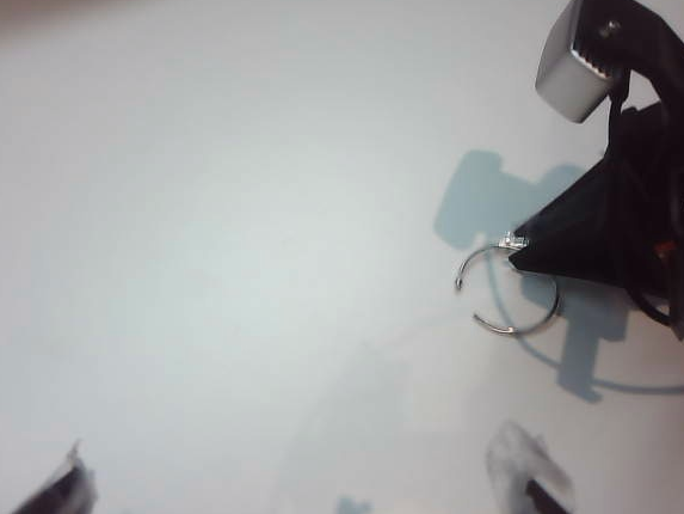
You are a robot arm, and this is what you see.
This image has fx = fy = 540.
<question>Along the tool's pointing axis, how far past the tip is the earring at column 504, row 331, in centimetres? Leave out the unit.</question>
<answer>16.7</answer>
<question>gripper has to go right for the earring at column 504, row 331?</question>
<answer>Yes.</answer>
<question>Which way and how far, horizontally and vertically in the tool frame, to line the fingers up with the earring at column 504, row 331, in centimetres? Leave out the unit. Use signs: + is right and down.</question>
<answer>(8.9, 8.5)</answer>
